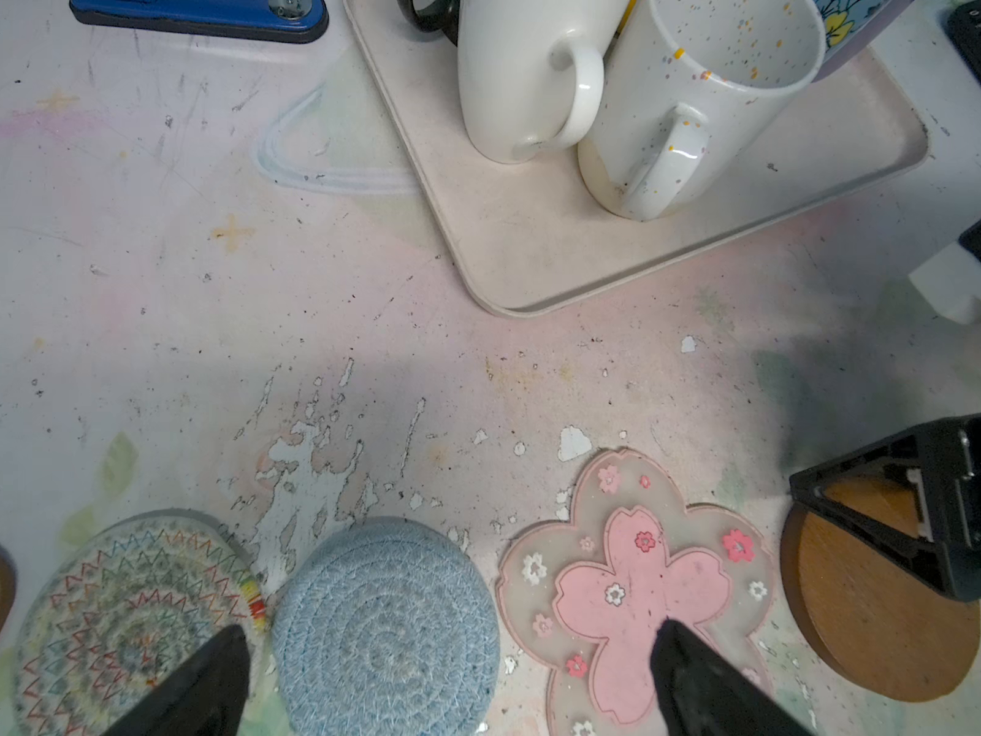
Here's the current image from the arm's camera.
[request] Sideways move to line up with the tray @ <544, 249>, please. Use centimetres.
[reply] 6.3 centimetres right
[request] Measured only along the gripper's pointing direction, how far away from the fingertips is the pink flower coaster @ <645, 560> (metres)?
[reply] 0.103 metres
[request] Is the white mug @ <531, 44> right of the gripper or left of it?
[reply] right
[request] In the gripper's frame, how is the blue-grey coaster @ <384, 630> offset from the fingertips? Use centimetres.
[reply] 3.0 centimetres left; 9.6 centimetres down; 7.1 centimetres forward
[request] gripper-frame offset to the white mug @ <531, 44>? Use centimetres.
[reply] 4.1 centimetres right; 13.9 centimetres up; 18.0 centimetres forward
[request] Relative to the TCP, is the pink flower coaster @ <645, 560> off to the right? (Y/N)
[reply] Y
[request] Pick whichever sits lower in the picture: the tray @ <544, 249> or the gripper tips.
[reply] the gripper tips
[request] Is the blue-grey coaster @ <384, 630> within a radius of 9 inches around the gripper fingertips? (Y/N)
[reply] Y
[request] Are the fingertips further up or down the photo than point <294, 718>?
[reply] up
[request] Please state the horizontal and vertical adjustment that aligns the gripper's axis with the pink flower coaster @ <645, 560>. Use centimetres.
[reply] 10.9 centimetres right; 8.9 centimetres down
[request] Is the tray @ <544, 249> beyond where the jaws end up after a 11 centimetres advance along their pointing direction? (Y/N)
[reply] Y
